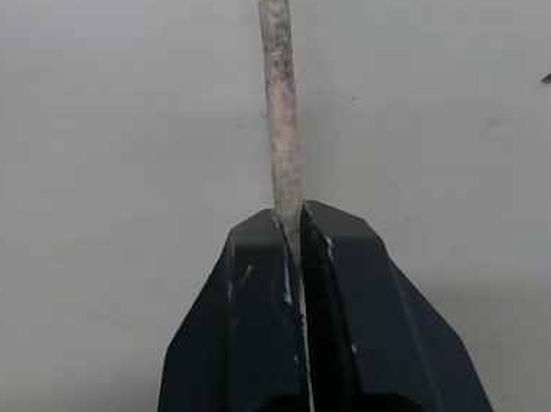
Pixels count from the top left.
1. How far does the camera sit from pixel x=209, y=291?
about 7.3 centimeters
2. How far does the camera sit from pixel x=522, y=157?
about 12.3 centimeters
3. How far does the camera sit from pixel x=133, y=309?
about 11.4 centimeters
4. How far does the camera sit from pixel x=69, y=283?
about 11.6 centimeters
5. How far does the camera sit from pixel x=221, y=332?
about 6.7 centimeters
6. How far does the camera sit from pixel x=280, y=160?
about 11.4 centimeters
